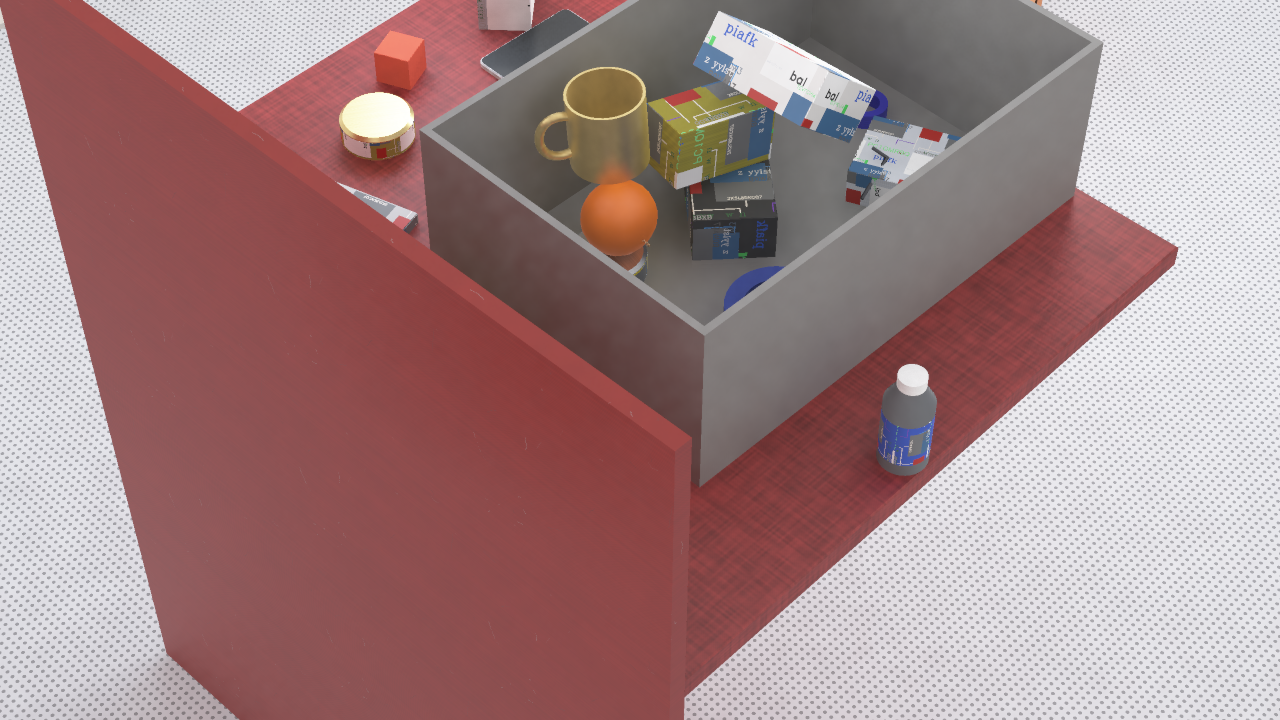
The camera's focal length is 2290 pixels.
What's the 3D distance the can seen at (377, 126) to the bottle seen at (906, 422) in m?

Approximately 0.74 meters

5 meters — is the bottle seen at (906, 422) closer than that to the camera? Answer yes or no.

Yes

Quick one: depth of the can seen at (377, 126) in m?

Approximately 2.59 meters

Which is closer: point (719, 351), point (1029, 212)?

Point (719, 351)

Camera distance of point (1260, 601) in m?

Approximately 3.22 meters

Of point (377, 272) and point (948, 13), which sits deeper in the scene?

Point (948, 13)

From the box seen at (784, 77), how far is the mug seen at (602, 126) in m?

Approximately 0.19 meters

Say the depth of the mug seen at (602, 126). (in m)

Approximately 2.34 meters

